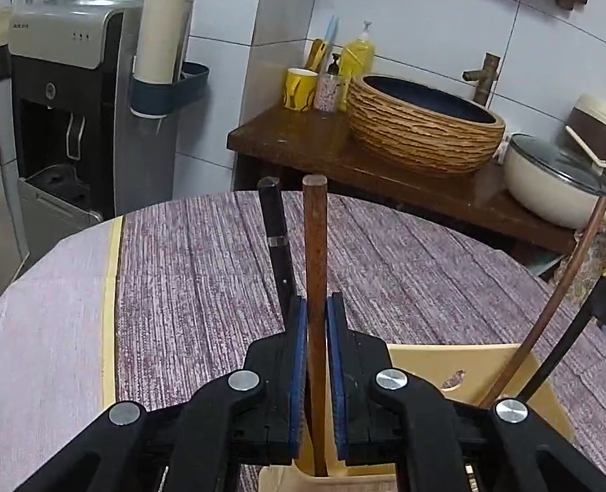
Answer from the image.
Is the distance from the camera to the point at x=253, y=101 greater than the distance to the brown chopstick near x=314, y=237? yes
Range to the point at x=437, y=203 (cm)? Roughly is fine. approx. 72 centimetres
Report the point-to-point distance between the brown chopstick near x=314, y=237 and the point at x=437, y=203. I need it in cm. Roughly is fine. approx. 67 centimetres
